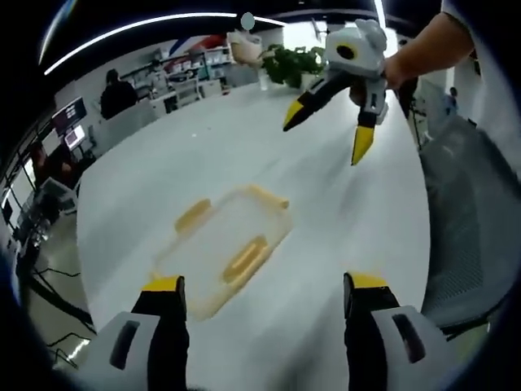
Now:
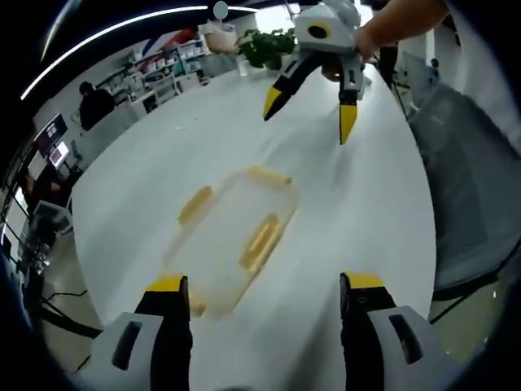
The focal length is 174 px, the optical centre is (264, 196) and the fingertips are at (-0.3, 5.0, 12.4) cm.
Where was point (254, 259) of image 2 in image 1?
[235, 276]
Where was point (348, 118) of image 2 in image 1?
[364, 140]
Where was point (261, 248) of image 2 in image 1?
[244, 268]
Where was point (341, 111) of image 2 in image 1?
[358, 132]
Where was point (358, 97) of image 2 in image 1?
[377, 121]
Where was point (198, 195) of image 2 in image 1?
[196, 207]
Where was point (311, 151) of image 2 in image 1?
[315, 175]
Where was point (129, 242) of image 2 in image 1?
[126, 238]
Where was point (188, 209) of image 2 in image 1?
[185, 218]
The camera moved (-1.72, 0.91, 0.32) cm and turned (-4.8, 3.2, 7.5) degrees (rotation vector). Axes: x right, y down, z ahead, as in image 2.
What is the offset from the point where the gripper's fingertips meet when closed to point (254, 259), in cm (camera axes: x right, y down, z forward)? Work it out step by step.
Match in image 1: (235, 276)
Lens distortion: too large to triangulate
Depth ≈ 15.4 cm
Right of the camera ≈ -1.0 cm
Down from the camera ≈ 5.9 cm
Offset = (right, down, depth) - fingertips = (-1.0, 5.9, 15.4) - (-0.3, 5.0, 12.4) = (-0.7, 0.9, 3.0) cm
If I closed now, would that point be between the fingertips? no
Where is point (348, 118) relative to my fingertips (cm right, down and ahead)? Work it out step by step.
Match in image 1: (364, 140)
Lens distortion: too large to triangulate
Depth ≈ 17.4 cm
Right of the camera ≈ 10.0 cm
Down from the camera ≈ -9.3 cm
Offset = (right, down, depth) - fingertips = (10.0, -9.3, 17.4) - (-0.3, 5.0, 12.4) = (10.3, -14.3, 5.0) cm
If I closed now, would that point be between the fingertips? no
